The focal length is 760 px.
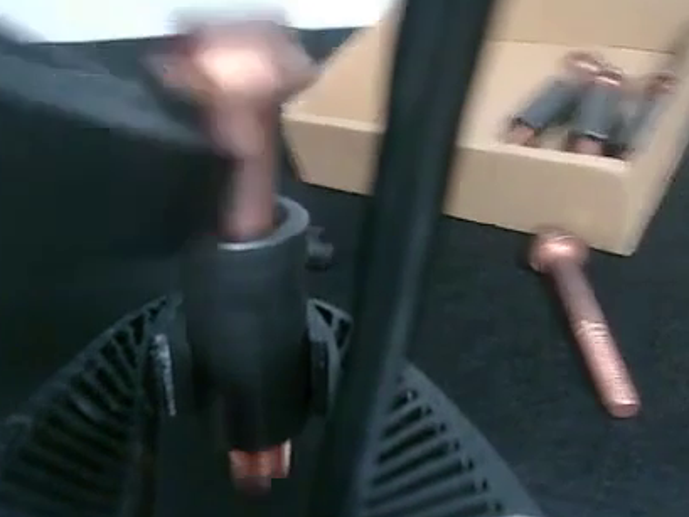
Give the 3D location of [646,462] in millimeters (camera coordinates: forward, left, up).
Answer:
(235, -88, -60)

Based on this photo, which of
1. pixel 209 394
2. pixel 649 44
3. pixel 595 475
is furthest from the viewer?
pixel 649 44

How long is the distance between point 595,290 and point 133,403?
226 mm

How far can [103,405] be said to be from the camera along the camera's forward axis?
3.95 inches

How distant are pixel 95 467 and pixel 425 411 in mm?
42

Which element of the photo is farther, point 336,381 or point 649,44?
point 649,44

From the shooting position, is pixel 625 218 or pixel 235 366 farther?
pixel 625 218

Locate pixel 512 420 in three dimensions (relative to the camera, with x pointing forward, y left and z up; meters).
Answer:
(0.258, -0.055, -0.053)

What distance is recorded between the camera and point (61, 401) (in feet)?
0.322

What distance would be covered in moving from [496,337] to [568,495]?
0.218ft

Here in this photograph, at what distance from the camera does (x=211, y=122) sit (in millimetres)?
92

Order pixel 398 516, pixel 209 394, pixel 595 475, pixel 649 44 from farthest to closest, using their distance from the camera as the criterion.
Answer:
pixel 649 44, pixel 595 475, pixel 209 394, pixel 398 516

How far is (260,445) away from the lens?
0.126m

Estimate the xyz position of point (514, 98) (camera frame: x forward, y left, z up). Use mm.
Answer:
(371, -82, 78)

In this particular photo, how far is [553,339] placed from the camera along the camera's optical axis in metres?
0.279

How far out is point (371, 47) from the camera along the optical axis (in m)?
0.391

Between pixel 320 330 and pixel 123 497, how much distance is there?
0.043 meters

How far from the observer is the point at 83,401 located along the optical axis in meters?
0.099

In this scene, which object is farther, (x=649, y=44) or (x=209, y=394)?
(x=649, y=44)

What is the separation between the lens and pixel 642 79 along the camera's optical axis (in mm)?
345

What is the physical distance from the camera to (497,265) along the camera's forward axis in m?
0.312

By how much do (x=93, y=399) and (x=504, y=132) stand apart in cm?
28.4

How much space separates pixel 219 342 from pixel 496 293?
204 mm
